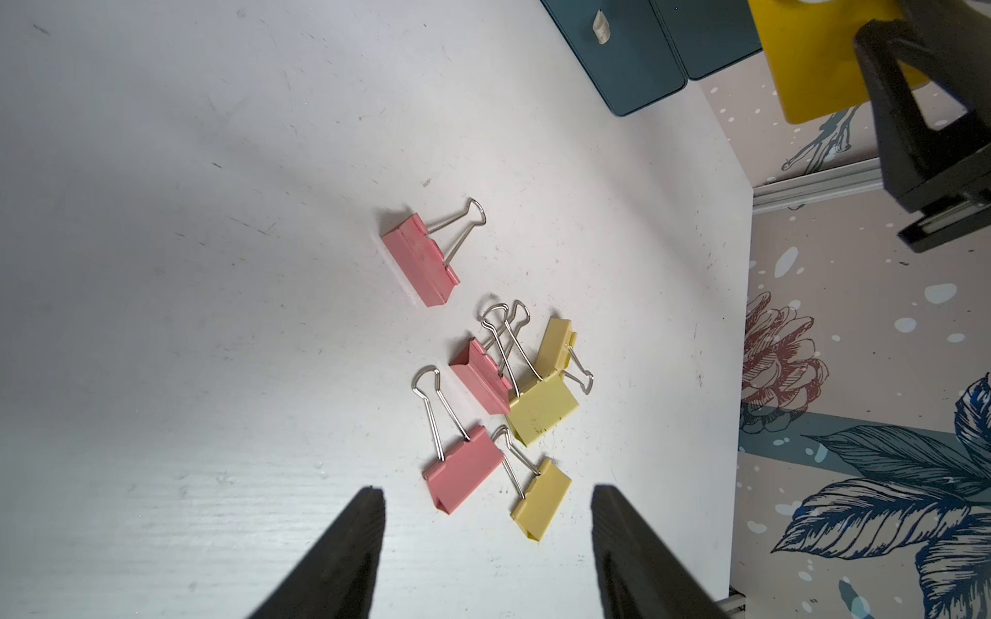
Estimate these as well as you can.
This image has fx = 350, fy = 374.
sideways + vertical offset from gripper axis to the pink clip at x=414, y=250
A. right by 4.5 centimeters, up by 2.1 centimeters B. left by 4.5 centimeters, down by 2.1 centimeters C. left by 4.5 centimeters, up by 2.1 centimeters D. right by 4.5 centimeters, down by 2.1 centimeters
C
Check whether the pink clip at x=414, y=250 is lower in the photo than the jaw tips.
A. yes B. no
B
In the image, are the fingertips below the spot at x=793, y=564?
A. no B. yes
A
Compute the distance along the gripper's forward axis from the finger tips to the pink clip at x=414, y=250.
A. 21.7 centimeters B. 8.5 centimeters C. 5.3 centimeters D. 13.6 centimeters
D
